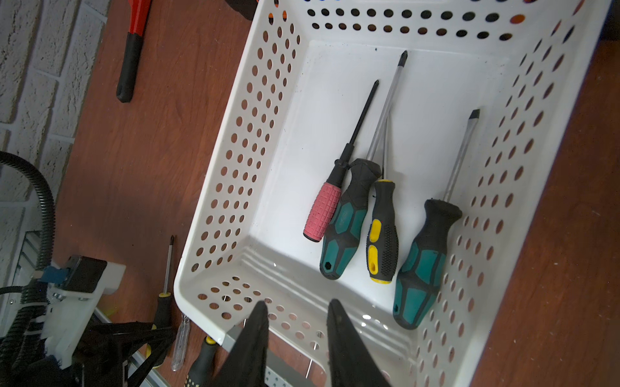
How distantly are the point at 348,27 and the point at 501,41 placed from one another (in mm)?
124

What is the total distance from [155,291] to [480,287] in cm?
37.9

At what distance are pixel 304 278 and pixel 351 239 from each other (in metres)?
0.076

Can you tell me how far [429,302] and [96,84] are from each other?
630mm

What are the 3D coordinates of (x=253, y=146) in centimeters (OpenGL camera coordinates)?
(-4.7, 4.2, -22.7)

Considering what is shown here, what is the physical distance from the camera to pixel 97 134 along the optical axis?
41.1 cm

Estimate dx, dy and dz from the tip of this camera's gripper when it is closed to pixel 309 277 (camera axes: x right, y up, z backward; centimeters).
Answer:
(1.2, -3.8, -13.7)

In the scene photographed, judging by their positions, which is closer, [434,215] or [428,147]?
[434,215]

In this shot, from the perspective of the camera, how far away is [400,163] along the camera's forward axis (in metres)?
0.205

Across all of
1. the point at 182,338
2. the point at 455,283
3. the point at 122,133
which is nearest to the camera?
the point at 455,283

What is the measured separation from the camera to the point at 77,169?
1.402ft

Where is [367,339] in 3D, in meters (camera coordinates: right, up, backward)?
(0.065, -0.132, -0.204)

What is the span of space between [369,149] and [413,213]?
68 mm

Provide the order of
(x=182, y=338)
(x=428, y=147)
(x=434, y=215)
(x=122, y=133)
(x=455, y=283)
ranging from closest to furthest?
(x=455, y=283)
(x=434, y=215)
(x=428, y=147)
(x=182, y=338)
(x=122, y=133)

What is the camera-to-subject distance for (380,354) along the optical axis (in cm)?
19.6

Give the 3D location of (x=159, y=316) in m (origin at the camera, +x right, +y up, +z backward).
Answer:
(-0.185, -0.159, -0.289)

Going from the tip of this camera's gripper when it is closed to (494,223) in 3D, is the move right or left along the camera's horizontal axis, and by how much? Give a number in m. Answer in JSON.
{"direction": "right", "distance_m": 0.117}

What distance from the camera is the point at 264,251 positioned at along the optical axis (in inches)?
9.90

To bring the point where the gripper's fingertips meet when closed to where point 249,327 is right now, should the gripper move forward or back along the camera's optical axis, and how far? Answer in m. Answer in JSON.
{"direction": "back", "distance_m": 0.018}

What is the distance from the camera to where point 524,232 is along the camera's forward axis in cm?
10.8

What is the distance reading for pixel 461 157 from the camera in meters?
0.181

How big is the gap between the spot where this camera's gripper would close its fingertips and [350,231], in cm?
10.8

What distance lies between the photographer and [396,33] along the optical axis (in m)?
0.200

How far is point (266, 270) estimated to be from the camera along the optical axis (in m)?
0.249

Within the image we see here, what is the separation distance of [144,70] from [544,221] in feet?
1.783

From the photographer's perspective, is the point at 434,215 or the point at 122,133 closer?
the point at 434,215

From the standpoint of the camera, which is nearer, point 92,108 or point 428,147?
point 428,147
